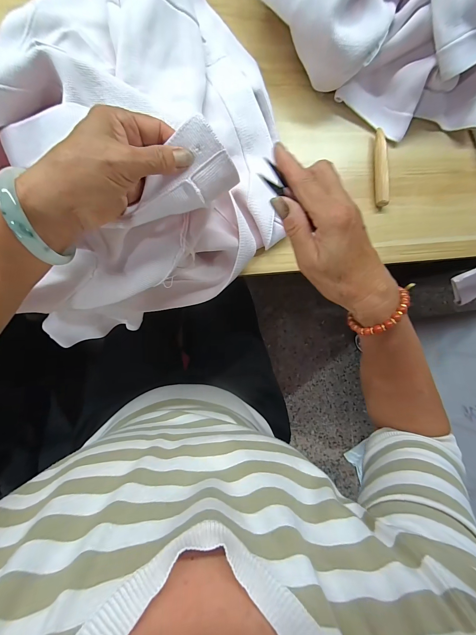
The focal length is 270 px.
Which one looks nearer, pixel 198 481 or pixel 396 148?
pixel 198 481

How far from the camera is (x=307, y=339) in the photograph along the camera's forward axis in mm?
1186

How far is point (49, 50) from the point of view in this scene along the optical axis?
24.5 centimetres

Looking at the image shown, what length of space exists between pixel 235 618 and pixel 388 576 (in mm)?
97

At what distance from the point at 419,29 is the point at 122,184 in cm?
49.7

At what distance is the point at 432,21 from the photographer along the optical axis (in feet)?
1.19

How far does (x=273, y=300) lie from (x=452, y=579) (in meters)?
1.02

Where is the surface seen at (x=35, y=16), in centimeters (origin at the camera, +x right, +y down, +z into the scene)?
(-26.2, -38.9, 34.6)

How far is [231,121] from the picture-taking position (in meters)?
0.39

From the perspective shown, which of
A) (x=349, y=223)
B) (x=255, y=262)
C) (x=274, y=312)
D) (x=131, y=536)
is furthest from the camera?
(x=274, y=312)

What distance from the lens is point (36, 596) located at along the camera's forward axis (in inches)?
5.51

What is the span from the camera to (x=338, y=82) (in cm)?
39.7

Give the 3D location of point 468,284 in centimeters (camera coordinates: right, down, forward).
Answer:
(41.5, -5.9, 48.0)

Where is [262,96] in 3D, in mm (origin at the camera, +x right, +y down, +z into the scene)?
(36, -320, 387)

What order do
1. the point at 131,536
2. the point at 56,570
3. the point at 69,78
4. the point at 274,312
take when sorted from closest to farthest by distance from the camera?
the point at 56,570 < the point at 131,536 < the point at 69,78 < the point at 274,312

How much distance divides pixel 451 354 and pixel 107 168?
0.81 m

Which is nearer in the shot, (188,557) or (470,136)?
(188,557)

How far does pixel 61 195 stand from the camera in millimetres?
178

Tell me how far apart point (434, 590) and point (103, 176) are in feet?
1.09

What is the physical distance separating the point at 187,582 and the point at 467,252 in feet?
1.99

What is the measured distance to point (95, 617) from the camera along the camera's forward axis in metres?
0.13

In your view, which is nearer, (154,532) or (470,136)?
(154,532)

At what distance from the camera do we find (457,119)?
0.45 meters
